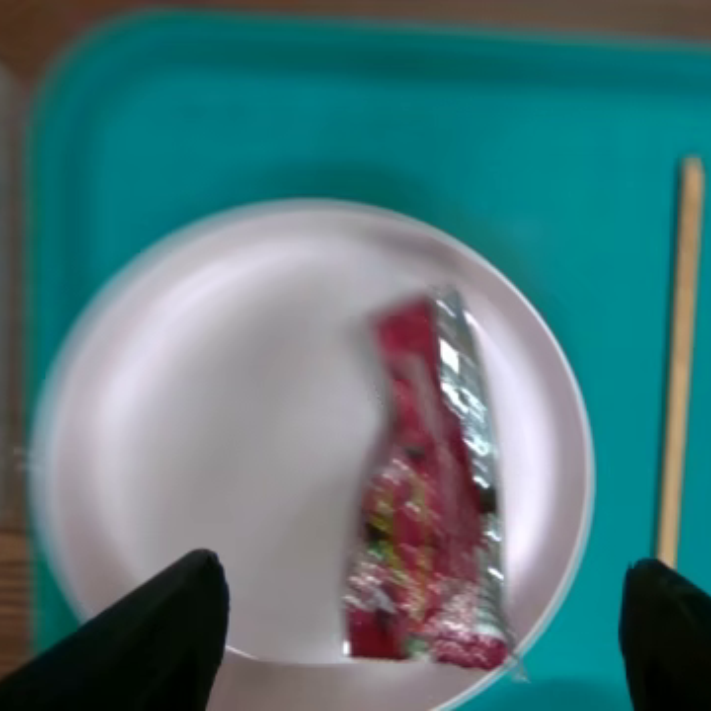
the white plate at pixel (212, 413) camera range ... 232 mm
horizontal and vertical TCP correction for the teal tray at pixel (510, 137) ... Right 31 mm, then up 42 mm
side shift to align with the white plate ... Left 77 mm
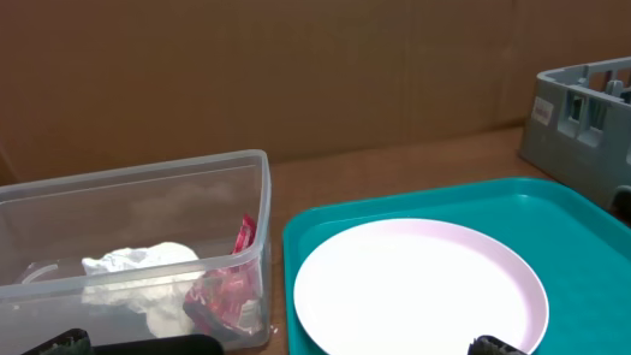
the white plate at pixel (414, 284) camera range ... 332 mm
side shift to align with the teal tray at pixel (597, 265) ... Right 265 mm
